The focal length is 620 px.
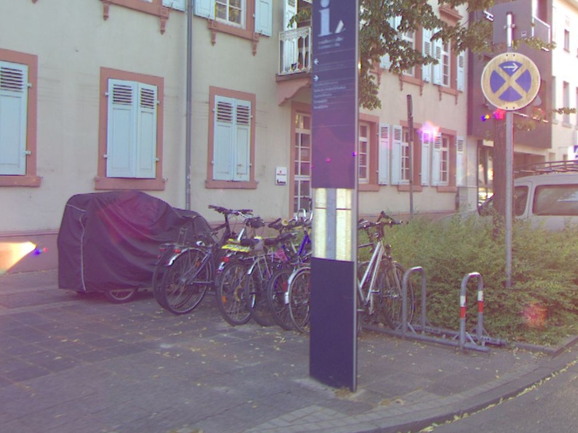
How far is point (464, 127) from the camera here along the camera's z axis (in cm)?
2151

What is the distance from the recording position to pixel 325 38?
447cm

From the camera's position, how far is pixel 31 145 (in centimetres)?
933

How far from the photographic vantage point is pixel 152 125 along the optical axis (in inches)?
436

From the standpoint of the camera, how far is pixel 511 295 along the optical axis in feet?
21.5

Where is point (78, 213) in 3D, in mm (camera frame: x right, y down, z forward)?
(-2450, -37, 7134)

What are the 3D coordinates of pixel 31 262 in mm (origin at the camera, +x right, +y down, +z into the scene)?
(-3928, 672, 9386)

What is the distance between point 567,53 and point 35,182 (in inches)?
1124

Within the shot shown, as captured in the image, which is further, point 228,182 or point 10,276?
point 228,182

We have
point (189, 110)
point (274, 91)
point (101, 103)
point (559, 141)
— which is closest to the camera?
point (101, 103)

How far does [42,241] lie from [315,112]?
643 cm

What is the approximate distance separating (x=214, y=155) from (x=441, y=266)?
617 cm

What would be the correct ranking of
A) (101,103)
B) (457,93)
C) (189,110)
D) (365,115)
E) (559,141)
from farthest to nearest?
1. (559,141)
2. (457,93)
3. (365,115)
4. (189,110)
5. (101,103)

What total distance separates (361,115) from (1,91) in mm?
9772

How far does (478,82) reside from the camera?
6698 millimetres

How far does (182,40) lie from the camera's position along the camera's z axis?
37.8ft

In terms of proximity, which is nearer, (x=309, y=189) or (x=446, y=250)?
(x=309, y=189)

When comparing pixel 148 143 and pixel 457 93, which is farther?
pixel 457 93

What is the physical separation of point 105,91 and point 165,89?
4.40 feet

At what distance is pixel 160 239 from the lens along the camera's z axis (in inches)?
272

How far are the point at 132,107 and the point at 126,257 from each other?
3.94 meters

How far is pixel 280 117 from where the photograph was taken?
13.9 meters

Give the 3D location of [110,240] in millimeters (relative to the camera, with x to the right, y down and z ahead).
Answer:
(-2098, 267, 7235)
